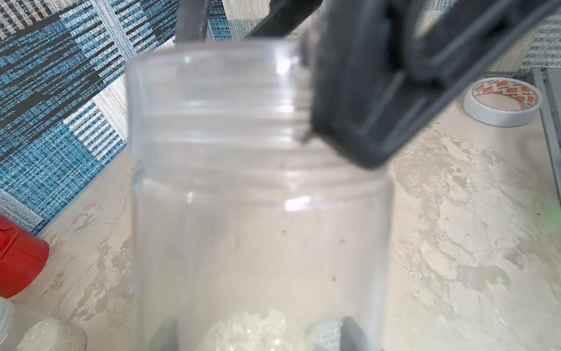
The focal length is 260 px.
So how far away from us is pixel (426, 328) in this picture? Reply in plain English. Depth: 27.7 cm.
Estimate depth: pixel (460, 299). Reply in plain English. The depth is 28.8 cm.
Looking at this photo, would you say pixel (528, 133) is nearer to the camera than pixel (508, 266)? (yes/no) no
